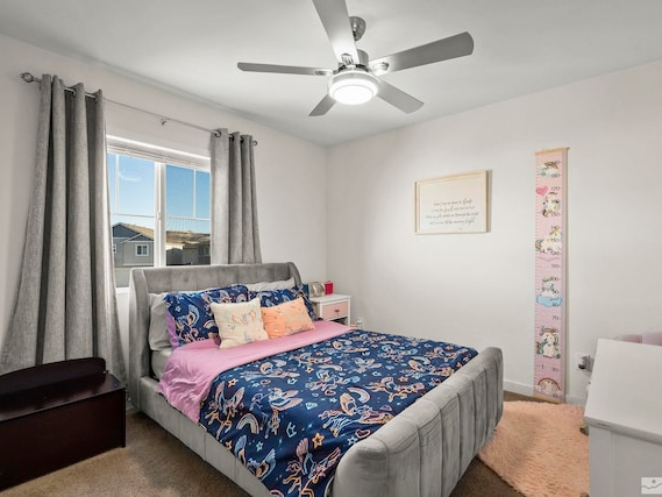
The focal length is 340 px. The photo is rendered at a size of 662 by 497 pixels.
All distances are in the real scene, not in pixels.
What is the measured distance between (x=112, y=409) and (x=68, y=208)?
1.37 meters

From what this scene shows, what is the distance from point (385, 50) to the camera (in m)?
2.30

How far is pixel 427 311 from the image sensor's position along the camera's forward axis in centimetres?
359

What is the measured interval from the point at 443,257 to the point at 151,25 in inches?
118

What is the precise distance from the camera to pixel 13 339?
2220 millimetres

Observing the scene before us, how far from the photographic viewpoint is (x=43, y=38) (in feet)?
7.40

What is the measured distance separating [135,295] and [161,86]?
5.67ft

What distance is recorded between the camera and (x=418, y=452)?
1.35 m

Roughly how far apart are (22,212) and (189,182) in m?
1.25

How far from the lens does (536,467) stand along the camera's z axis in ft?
6.51

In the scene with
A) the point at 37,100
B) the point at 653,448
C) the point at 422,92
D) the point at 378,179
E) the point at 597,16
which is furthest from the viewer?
the point at 378,179

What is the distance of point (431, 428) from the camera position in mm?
1442

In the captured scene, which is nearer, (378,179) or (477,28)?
(477,28)

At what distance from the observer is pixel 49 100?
7.60 ft

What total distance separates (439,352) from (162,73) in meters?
2.91

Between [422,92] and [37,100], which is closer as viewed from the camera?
[37,100]

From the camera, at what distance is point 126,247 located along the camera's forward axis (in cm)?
288

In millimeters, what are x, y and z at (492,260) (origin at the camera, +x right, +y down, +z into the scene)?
(1512, 108, 3152)

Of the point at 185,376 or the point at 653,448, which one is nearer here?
the point at 653,448

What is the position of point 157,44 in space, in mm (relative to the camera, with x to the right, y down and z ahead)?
(-1146, -1349, 2297)

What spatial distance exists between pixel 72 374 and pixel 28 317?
1.49 feet

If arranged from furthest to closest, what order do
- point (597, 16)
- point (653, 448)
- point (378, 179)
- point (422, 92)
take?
point (378, 179) > point (422, 92) > point (597, 16) > point (653, 448)

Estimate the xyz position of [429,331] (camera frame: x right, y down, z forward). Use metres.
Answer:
(1.04, 0.87, 3.57)
